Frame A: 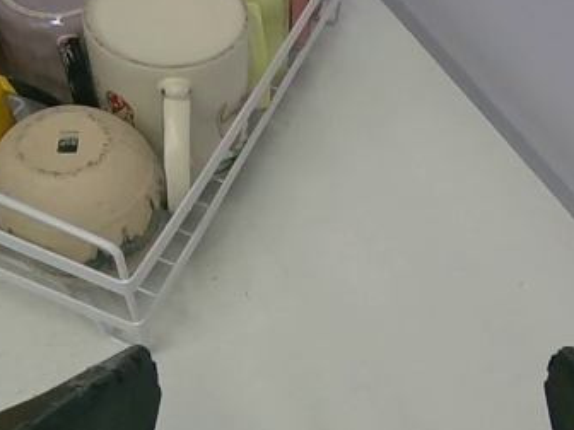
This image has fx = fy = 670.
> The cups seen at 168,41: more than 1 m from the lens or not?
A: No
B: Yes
A
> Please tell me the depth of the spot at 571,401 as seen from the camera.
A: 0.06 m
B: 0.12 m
B
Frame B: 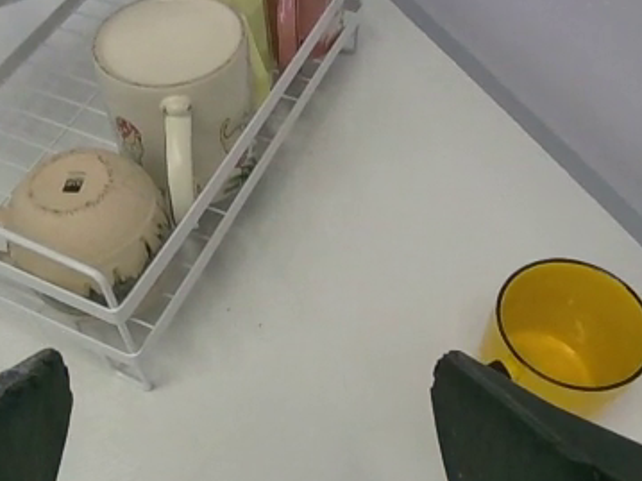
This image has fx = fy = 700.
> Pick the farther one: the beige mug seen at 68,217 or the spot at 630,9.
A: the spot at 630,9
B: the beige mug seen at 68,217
A
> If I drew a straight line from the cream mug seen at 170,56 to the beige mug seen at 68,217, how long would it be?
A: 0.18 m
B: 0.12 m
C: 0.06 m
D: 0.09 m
B
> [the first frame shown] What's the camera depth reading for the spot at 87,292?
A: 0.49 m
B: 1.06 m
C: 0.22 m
A
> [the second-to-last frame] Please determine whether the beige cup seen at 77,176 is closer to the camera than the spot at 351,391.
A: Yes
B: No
A
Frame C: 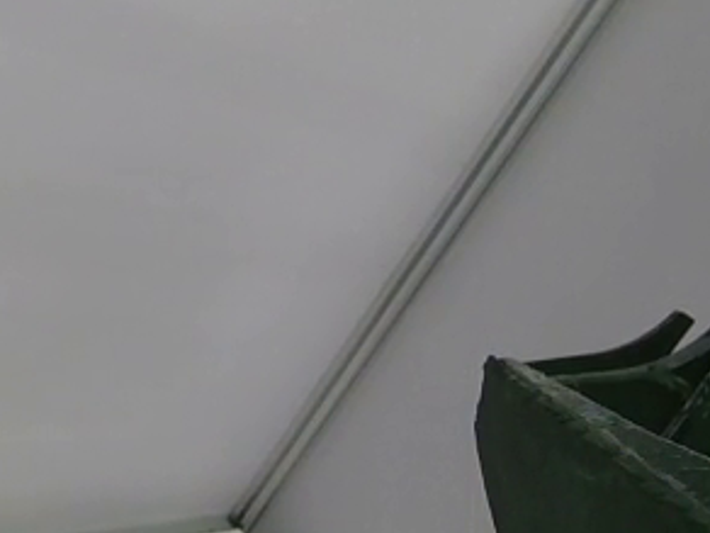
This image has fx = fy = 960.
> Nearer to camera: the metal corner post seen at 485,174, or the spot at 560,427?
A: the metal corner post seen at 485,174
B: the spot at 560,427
B
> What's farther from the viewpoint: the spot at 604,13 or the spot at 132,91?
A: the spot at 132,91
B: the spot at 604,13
B
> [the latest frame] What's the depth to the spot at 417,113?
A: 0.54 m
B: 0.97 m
B
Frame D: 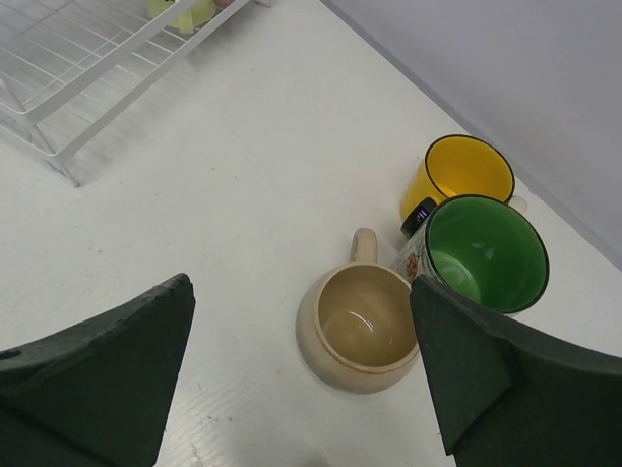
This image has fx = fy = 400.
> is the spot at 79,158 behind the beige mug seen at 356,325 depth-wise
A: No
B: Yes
B
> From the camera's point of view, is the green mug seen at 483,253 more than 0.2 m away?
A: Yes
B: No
A
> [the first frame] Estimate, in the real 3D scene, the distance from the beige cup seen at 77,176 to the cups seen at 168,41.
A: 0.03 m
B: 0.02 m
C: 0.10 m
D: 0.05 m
C
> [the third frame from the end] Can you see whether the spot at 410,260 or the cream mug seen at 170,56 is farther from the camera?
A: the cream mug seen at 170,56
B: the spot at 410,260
B
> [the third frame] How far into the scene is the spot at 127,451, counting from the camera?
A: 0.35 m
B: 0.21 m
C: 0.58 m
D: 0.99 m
D
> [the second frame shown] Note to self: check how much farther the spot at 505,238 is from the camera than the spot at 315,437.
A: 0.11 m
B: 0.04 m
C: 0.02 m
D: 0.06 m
A
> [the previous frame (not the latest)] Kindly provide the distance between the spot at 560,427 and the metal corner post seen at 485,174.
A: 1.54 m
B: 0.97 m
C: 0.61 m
B
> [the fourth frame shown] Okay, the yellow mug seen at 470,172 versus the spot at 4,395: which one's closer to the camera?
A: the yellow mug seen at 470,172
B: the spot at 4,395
B
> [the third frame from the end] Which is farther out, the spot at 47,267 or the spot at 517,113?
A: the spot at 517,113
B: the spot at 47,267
A
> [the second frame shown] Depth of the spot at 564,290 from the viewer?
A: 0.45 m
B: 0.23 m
A
